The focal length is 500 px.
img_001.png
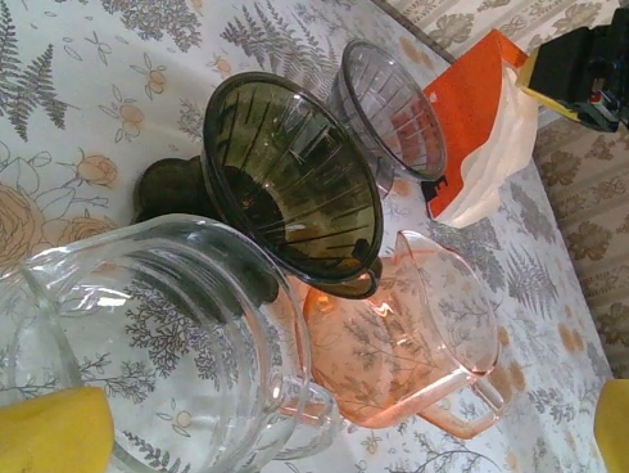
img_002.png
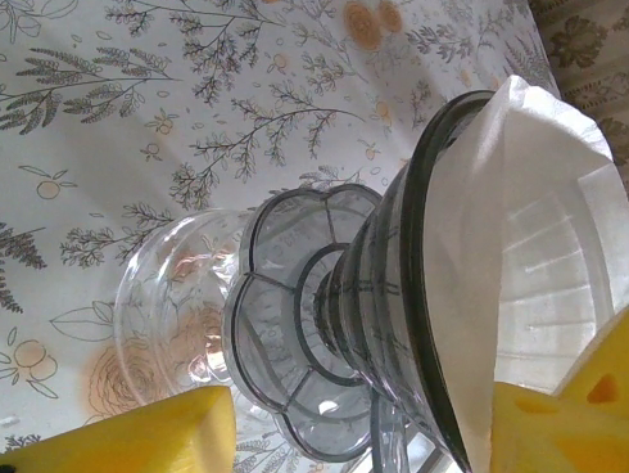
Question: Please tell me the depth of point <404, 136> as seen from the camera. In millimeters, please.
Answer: 385 mm.

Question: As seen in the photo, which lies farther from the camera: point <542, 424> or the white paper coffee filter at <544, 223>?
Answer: The white paper coffee filter at <544, 223>.

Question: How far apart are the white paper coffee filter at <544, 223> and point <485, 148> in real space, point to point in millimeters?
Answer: 75 mm.

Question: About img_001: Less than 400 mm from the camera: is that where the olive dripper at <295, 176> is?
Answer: Yes.

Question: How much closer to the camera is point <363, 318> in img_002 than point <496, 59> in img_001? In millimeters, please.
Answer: 304 mm.

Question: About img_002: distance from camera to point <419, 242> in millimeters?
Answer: 91 mm.

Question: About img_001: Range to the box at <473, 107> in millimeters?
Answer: 437 mm.

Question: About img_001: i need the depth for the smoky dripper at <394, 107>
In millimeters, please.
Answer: 368 mm.

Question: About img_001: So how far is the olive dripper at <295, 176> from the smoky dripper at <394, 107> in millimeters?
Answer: 131 mm.

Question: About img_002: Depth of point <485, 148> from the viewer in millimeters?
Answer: 95 mm.

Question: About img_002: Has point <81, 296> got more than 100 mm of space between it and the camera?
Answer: Yes.

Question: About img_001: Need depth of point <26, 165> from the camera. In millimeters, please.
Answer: 228 mm.

